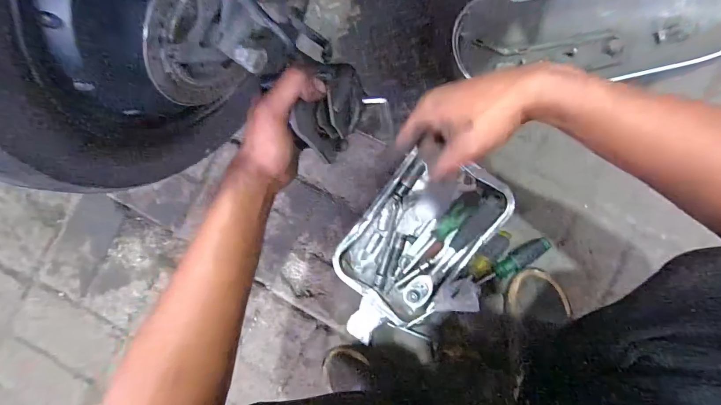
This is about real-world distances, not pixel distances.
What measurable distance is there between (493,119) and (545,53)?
0.45 metres

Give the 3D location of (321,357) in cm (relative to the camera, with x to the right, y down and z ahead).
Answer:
(-7.3, 28.8, 63.1)

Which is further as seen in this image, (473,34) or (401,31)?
(401,31)

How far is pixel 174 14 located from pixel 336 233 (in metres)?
0.42

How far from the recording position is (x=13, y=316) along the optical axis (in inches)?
27.42

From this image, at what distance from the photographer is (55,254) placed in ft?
2.25

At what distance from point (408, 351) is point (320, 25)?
0.64 m

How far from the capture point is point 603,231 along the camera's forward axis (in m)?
0.62

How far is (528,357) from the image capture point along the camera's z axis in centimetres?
54.7

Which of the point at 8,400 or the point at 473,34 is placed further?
the point at 8,400

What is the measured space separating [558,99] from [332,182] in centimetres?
44.8

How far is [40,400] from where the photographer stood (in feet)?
2.22

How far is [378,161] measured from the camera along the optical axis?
649 mm

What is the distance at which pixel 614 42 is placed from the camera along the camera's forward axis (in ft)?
1.96

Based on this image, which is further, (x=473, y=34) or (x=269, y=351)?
(x=269, y=351)

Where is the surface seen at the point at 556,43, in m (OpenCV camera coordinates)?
(0.351, -0.285, 0.608)

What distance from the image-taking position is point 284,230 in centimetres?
64.7

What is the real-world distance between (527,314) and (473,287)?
0.09 m

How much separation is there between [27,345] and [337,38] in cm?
84.7

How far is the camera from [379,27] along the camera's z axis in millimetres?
633

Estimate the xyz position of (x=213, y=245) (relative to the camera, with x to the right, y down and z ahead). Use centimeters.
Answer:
(-12.3, 3.6, 28.3)
